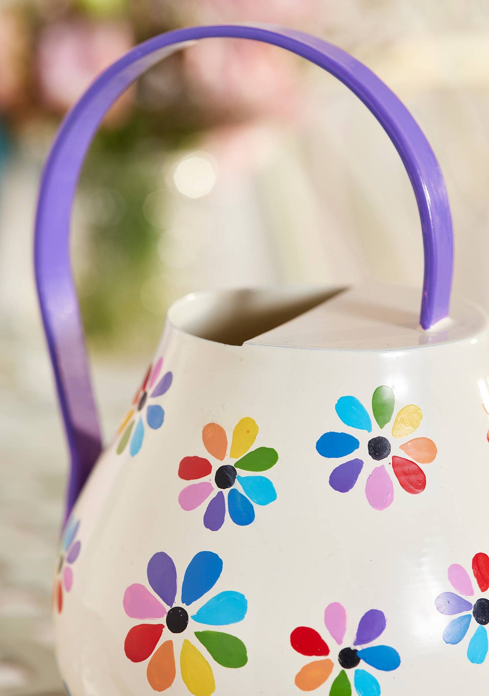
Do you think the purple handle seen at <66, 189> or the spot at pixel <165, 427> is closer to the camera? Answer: spot at pixel <165, 427>
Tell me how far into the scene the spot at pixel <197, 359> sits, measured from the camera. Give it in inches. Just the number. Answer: 15.7
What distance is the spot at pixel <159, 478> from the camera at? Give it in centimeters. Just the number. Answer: 39.5
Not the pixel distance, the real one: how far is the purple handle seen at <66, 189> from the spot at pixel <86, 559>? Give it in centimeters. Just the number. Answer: 16.0
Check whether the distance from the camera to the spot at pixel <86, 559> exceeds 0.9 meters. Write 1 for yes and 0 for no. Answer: 0
